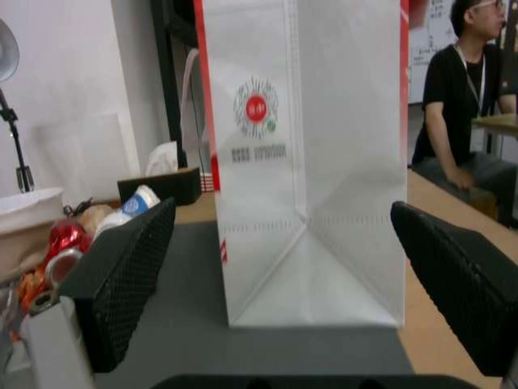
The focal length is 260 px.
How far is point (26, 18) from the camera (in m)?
0.79
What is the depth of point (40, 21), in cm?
79.2
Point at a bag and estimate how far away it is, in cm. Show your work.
Position in the image: (307, 178)
Edges: (218, 164), (405, 162)
Apparent span = √((405 − 218)² + (164 − 162)²) = 187 px
Physical span ≈ 18.1 cm
Distance = focal length × physical span / apparent span = 260 × 18.1 / 187 = 25.2 cm
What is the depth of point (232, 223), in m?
0.28
